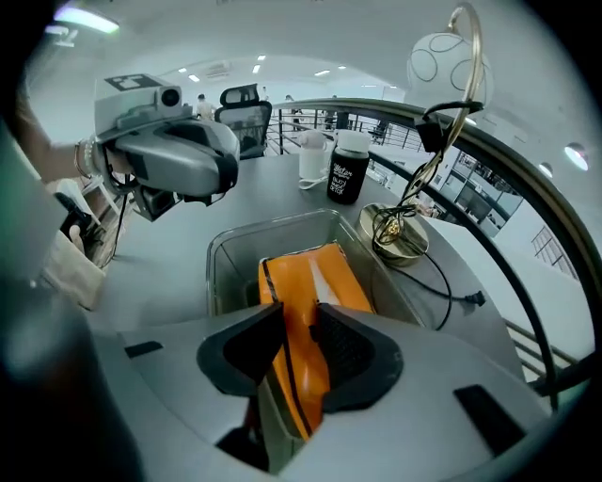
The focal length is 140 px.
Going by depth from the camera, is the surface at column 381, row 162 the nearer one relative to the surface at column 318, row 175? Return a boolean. false
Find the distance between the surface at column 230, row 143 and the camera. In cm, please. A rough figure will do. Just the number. 8
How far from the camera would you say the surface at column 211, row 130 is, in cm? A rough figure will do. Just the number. 8
